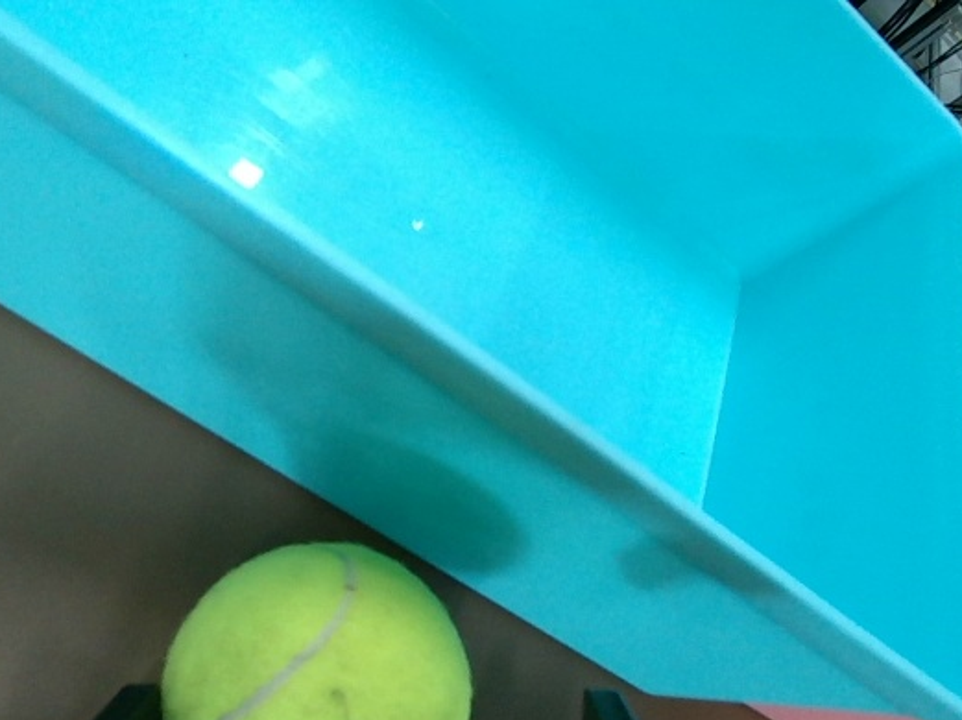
The sideways direction that takes the gripper away from the cyan plastic bin located at (595, 294) is left.
For the cyan plastic bin located at (595, 294) to get to the yellow-green tennis ball, it must be dragged across the image to the left.
Considering only the image's vertical axis, the way the yellow-green tennis ball lies from the cyan plastic bin located at (595, 294) is down.
Relative to the yellow-green tennis ball, the cyan plastic bin located at (595, 294) in camera depth is farther.
